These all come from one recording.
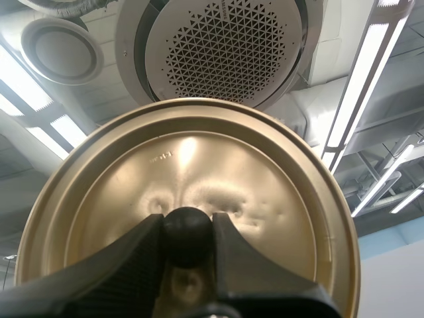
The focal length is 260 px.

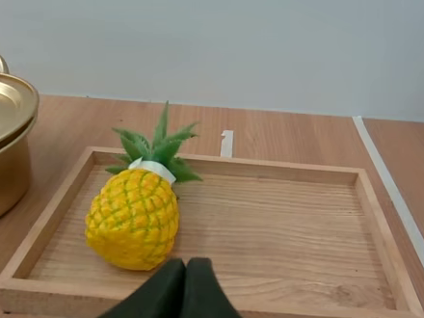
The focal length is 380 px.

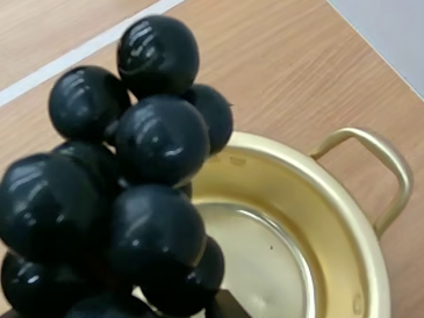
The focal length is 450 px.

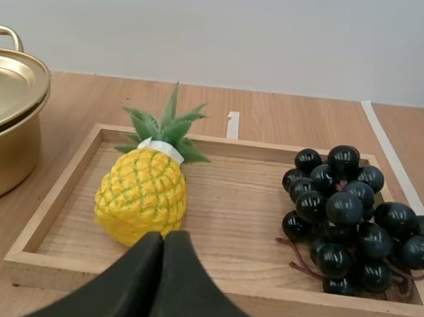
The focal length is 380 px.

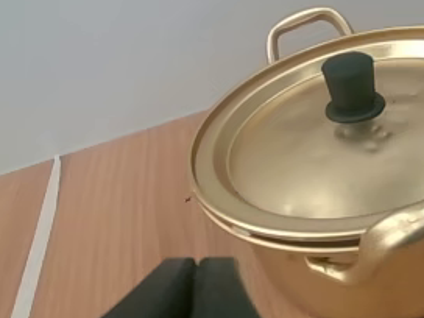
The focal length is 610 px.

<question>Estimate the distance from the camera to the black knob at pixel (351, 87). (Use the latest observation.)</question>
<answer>About 26 cm.</answer>
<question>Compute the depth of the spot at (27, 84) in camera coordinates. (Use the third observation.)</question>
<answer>About 35 cm.</answer>
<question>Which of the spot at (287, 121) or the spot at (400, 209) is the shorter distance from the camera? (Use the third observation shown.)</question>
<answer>The spot at (400, 209).</answer>
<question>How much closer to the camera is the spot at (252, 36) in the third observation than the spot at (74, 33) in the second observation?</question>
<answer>9 cm.</answer>
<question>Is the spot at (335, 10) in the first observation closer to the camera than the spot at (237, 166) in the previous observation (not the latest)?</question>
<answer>Nope.</answer>
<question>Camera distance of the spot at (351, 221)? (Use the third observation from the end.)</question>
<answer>About 23 cm.</answer>
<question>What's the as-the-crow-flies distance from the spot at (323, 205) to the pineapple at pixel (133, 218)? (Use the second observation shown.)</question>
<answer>About 17 cm.</answer>
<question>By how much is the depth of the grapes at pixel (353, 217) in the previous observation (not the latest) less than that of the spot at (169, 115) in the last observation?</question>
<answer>29 cm.</answer>
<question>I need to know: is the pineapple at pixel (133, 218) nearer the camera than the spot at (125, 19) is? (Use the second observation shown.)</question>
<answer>Yep.</answer>
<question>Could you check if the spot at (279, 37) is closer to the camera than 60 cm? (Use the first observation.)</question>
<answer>Nope.</answer>
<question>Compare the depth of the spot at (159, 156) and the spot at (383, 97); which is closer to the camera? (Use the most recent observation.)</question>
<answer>The spot at (383, 97).</answer>
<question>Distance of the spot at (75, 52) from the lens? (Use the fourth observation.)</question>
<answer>About 48 cm.</answer>
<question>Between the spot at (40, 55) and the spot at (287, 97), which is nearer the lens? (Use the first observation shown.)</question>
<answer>The spot at (40, 55).</answer>
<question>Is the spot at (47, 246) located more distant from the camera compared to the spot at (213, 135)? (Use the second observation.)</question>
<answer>Nope.</answer>
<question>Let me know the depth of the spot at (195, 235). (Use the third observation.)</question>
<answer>About 9 cm.</answer>
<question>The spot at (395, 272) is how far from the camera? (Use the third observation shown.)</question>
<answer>About 29 cm.</answer>
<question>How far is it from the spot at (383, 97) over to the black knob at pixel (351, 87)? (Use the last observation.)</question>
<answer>About 2 cm.</answer>
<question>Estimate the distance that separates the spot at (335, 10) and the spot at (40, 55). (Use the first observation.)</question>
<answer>About 140 cm.</answer>
